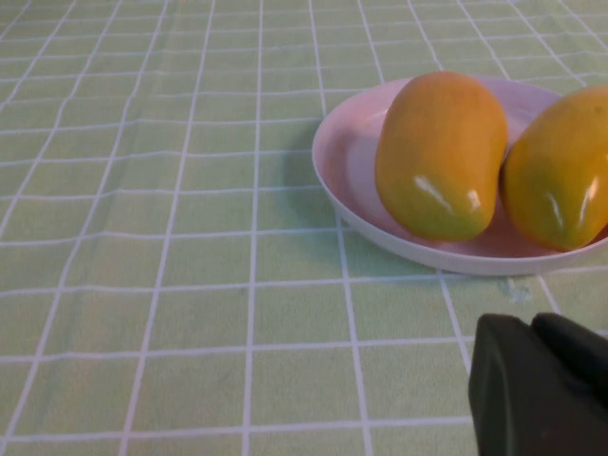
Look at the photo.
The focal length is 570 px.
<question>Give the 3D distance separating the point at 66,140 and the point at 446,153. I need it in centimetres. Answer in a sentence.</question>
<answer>My estimate is 27 centimeters.</answer>
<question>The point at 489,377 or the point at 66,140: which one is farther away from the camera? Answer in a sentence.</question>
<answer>That would be the point at 66,140.</answer>
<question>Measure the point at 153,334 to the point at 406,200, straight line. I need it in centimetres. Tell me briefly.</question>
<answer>About 14 centimeters, straight-line.</answer>
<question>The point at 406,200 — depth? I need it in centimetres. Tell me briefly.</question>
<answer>Looks like 28 centimeters.</answer>
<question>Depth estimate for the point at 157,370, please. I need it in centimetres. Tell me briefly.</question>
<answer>Somewhere near 25 centimeters.</answer>
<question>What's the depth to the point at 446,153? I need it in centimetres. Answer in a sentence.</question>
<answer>I'd say 27 centimeters.</answer>
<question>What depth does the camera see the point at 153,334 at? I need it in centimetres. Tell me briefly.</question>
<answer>Roughly 27 centimeters from the viewpoint.</answer>
